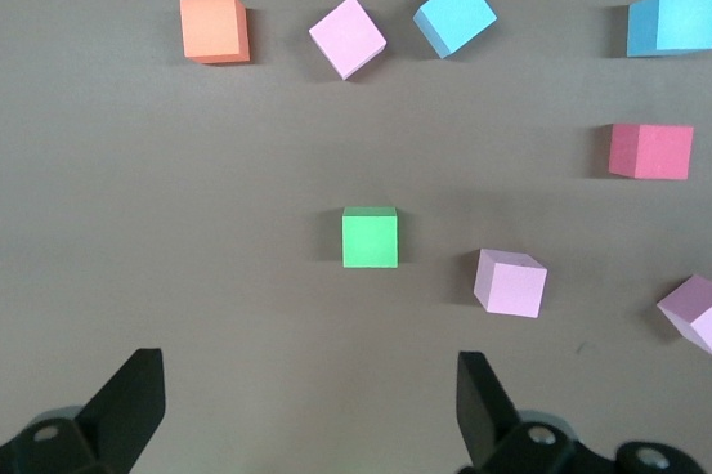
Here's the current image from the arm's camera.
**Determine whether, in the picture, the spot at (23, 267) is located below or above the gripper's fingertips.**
Above

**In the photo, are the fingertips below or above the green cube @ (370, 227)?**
Below

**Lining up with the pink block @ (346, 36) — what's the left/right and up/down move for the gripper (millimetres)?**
right 16 / up 195

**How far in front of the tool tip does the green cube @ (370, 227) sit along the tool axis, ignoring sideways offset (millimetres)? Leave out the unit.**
402

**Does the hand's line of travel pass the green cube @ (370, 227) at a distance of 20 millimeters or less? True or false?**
False

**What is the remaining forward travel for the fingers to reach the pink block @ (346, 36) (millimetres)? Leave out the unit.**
392

